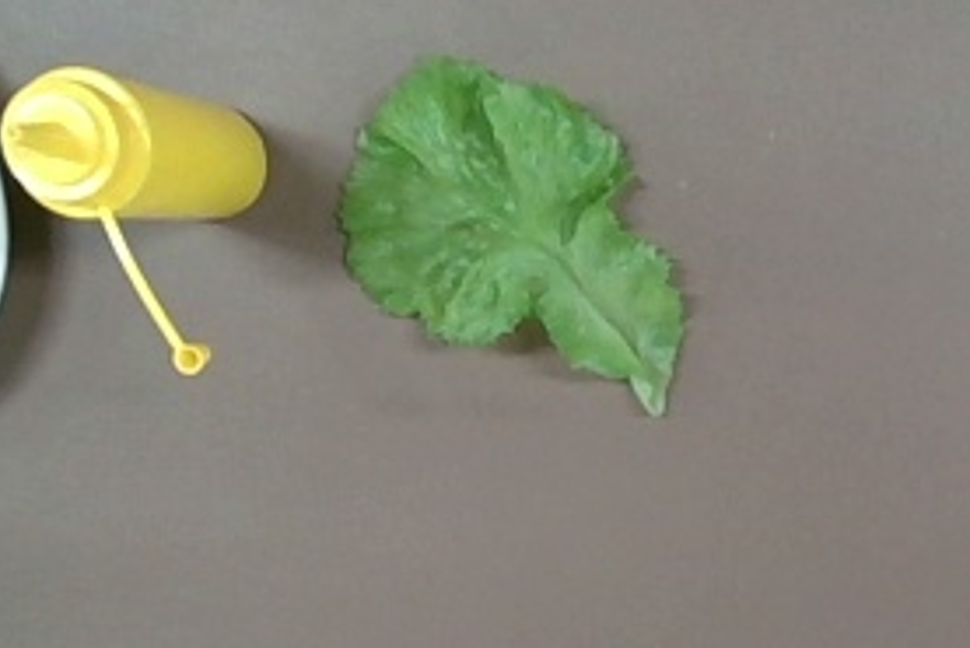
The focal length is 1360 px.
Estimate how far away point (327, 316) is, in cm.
59.1
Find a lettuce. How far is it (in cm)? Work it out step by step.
Location: (481, 218)
Edge pixels: (354, 164), (671, 276)
Span in the image = √((671 − 354)² + (276 − 164)²) = 336 px
Physical span ≈ 14.1 cm
Depth = focal length × physical span ÷ span in the image = 1360 × 14.1 ÷ 336 = 57.1 cm
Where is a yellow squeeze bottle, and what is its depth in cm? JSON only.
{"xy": [106, 148], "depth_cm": 43.0}
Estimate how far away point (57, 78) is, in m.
0.429
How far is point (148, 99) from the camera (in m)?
0.460
